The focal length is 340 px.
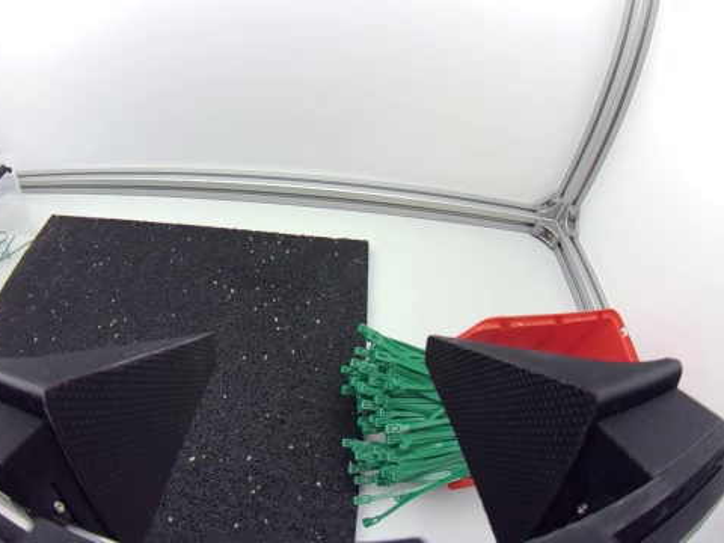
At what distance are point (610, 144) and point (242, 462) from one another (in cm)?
68.2

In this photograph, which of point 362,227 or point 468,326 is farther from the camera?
point 362,227

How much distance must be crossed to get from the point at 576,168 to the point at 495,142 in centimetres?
16.5

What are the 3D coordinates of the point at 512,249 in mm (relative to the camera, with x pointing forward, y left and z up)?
(556, -262, 35)

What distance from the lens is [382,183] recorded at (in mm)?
563

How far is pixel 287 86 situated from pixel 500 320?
420 mm

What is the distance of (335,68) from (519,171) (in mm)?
357

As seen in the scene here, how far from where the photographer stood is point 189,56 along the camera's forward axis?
15.25 inches

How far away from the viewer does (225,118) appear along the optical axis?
0.476 m

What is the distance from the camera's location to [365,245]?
19.43 inches

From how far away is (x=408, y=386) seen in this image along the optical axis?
0.913 ft

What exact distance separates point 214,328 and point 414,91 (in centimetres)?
42.4

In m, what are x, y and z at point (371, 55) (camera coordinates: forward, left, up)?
(0.408, -0.021, 0.299)

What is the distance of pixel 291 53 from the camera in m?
0.402

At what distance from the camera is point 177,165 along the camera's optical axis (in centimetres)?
53.4

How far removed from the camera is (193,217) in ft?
1.657

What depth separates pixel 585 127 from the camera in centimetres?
46.4

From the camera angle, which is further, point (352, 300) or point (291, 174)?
point (291, 174)

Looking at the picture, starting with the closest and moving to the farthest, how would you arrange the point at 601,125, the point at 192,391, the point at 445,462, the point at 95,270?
1. the point at 192,391
2. the point at 445,462
3. the point at 95,270
4. the point at 601,125

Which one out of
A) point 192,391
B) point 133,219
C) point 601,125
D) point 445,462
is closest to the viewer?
point 192,391

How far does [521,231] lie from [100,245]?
28.73 inches

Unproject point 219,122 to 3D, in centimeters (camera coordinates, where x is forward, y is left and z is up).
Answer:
(48.1, 22.6, 24.0)

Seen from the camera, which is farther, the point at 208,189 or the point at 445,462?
the point at 208,189
